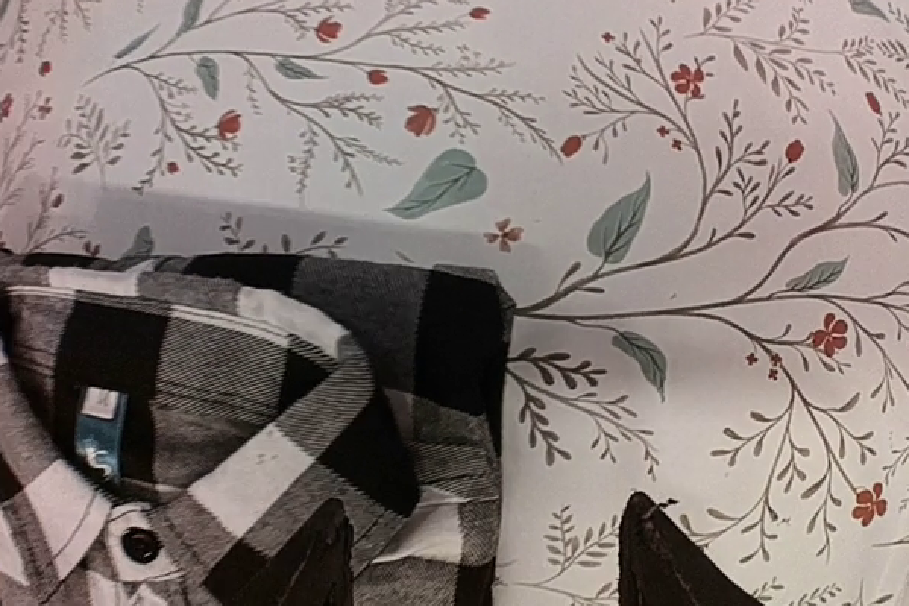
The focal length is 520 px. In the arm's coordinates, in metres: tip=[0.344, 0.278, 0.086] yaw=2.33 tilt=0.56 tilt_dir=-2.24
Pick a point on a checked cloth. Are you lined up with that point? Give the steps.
Checked cloth: at (295, 385)
Going straight down, the gripper lands at: (503, 441)
Offset right in the image ≈ -0.055 m
Offset up in the image ≈ 0.023 m
Image right, in the arm's axes = (cos(yaw), sin(yaw)) = (cos(2.33), sin(2.33)) = (-0.688, 0.725)
Image up, in the arm's axes = (-sin(yaw), cos(yaw)) = (-0.725, -0.688)
Move = offset right · image right + offset up · image up = -0.055 · (-0.688, 0.725) + 0.023 · (-0.725, -0.688) = (0.021, -0.056) m
Goal = tip + move = (0.344, 0.278) + (0.021, -0.056) = (0.365, 0.222) m
Length of the move = √(0.021² + (-0.056)²) = 0.060 m
Lined up (within 0.02 m)? 0.060 ≥ 0.02, so no
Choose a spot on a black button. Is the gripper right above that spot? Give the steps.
Black button: at (138, 541)
Going straight down, the gripper lands at: (503, 441)
Offset right in the image ≈ -0.109 m
Offset up in the image ≈ -0.029 m
Image right, in the arm's axes = (cos(yaw), sin(yaw)) = (cos(2.33), sin(2.33)) = (-0.688, 0.725)
Image up, in the arm's axes = (-sin(yaw), cos(yaw)) = (-0.725, -0.688)
Move = offset right · image right + offset up · image up = -0.109 · (-0.688, 0.725) + (-0.029) · (-0.725, -0.688) = (0.096, -0.059) m
Goal = tip + move = (0.344, 0.278) + (0.096, -0.059) = (0.440, 0.219) m
Length of the move = √(0.096² + (-0.059)²) = 0.113 m
Lined up (within 0.02 m)? 0.113 ≥ 0.02, so no
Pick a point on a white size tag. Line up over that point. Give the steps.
White size tag: at (99, 404)
Going straight down, the gripper lands at: (503, 441)
Offset right in the image ≈ -0.119 m
Offset up in the image ≈ 0.015 m
Image right, in the arm's axes = (cos(yaw), sin(yaw)) = (cos(2.33), sin(2.33)) = (-0.688, 0.725)
Image up, in the arm's axes = (-sin(yaw), cos(yaw)) = (-0.725, -0.688)
Move = offset right · image right + offset up · image up = -0.119 · (-0.688, 0.725) + 0.015 · (-0.725, -0.688) = (0.071, -0.097) m
Goal = tip + move = (0.344, 0.278) + (0.071, -0.097) = (0.415, 0.181) m
Length of the move = √(0.071² + (-0.097)²) = 0.120 m
Lined up before the move (within 0.02 m)? 0.120 ≥ 0.02, so no
